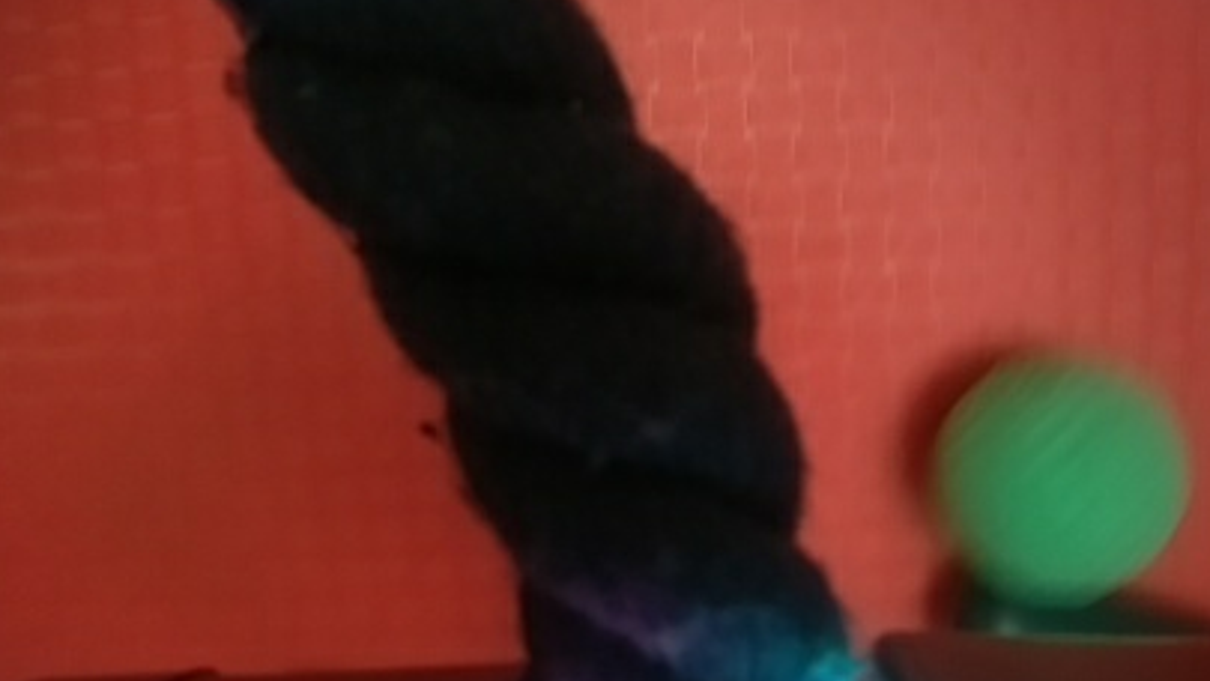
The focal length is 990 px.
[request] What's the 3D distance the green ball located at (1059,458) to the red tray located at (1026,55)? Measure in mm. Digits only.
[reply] 75
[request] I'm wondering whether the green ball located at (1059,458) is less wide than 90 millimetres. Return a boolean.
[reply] true
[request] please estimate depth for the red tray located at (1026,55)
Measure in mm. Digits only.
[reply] 177
